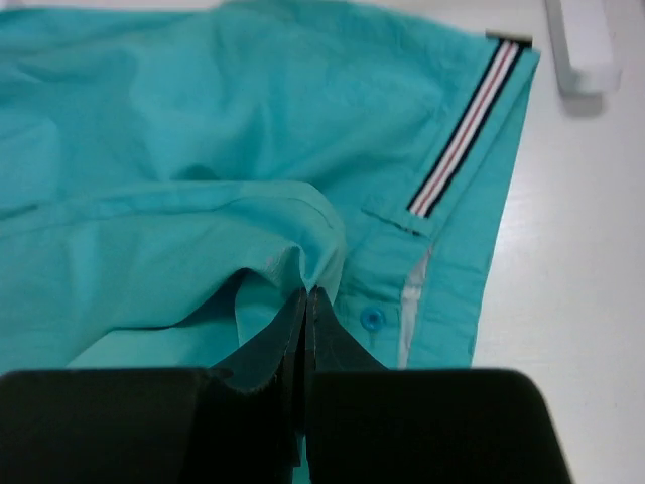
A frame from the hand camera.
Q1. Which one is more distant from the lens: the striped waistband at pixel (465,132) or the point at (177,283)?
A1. Measured from the camera, the farther of the striped waistband at pixel (465,132) and the point at (177,283) is the striped waistband at pixel (465,132).

